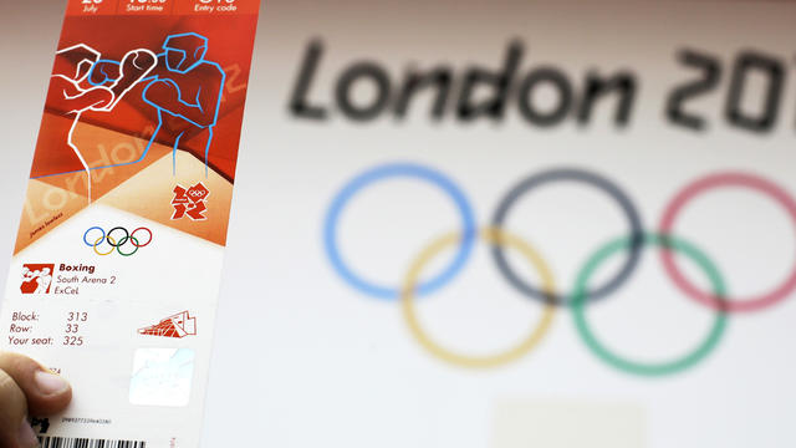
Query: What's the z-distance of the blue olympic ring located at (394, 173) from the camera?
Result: approx. 151.7 centimetres
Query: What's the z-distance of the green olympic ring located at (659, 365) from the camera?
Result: approx. 144.0 centimetres
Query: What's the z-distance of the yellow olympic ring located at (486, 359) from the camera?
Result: approx. 145.2 centimetres
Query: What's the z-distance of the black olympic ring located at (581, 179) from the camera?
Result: approx. 150.1 centimetres
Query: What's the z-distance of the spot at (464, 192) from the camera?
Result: approx. 150.5 centimetres
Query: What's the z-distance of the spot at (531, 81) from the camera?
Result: approx. 154.0 centimetres
